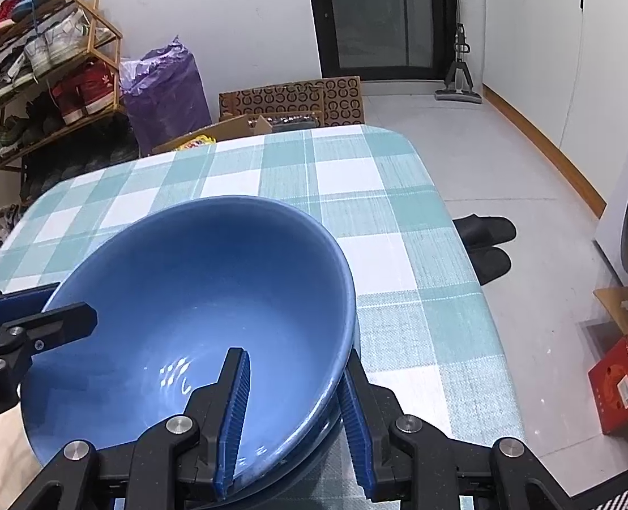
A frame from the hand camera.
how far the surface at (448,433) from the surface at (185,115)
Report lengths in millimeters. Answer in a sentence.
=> The real-world distance between the surface at (448,433) and the surface at (185,115) is approximately 1051 millimeters.
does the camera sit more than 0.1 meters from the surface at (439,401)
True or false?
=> true
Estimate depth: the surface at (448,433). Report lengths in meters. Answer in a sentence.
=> Seen from the camera, the surface at (448,433) lies at a depth of 0.200 meters.
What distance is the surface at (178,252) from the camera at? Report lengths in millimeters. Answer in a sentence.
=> The surface at (178,252) lies at roughly 209 millimeters from the camera.
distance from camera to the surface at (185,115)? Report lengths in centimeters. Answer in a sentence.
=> The camera is separated from the surface at (185,115) by 95.5 centimeters.
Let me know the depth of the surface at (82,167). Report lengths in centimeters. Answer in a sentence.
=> The z-distance from the camera to the surface at (82,167) is 100.9 centimeters.
